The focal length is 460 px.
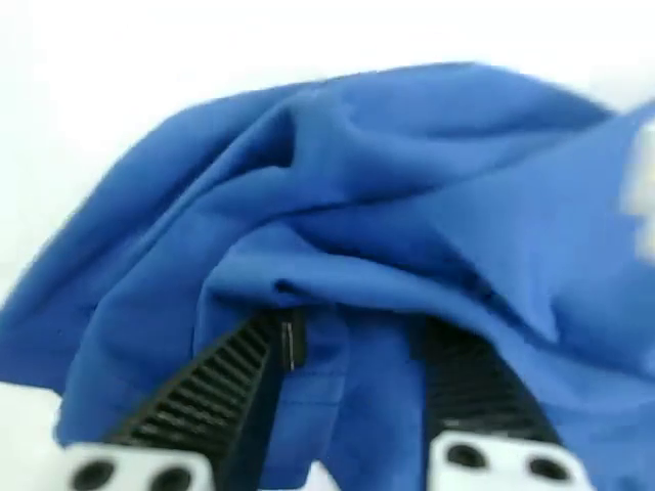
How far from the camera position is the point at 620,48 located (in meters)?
0.13

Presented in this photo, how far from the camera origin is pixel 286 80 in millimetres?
141

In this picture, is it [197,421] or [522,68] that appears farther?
[522,68]

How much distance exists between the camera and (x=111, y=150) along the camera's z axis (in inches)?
5.83

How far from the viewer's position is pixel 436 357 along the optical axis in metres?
0.10

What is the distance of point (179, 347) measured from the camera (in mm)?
145

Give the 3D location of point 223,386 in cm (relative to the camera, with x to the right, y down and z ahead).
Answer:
(-2.1, 2.9, 9.6)

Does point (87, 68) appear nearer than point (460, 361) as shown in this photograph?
No

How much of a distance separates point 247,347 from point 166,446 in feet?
0.10

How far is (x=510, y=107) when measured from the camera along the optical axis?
4.94 inches

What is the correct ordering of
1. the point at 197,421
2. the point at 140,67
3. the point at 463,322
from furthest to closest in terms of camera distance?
the point at 140,67 > the point at 463,322 > the point at 197,421

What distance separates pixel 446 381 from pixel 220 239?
74 millimetres

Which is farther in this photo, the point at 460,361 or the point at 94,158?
the point at 94,158

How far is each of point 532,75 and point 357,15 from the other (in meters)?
0.05

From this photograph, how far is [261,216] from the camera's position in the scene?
5.24 inches

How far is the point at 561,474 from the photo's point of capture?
7.3cm

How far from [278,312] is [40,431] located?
0.366 ft

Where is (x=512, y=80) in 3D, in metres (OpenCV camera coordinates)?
(0.049, -0.044, 0.124)

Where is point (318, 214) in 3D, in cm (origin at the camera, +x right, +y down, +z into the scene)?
(-0.2, -0.9, 13.3)

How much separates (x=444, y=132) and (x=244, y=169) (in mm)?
57

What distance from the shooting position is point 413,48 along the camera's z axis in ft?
0.45

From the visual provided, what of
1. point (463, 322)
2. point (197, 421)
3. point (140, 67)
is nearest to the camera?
point (197, 421)

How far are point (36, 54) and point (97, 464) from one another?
5.12 inches
